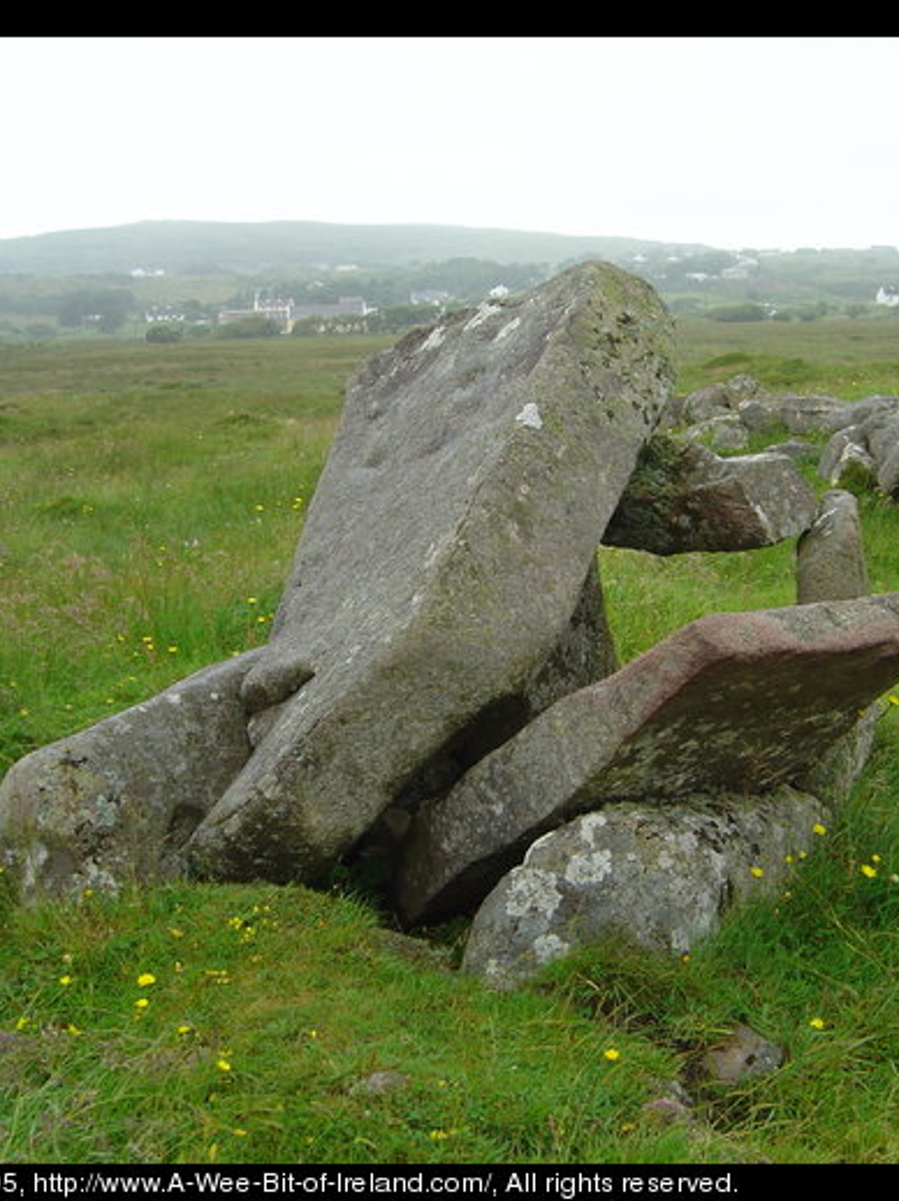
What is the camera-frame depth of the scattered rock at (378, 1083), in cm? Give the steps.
Edges: (348, 1091), (408, 1076)
Physical size parallel to the image plane ≈ 22.8 cm
Size in pixels = √((408 − 348)² + (1091 − 1076)²) = 62 px
Focal length ≈ 1150 px
Depth = focal length × physical size / size in pixels = 1150 × 22.8 / 62 = 422.9 cm
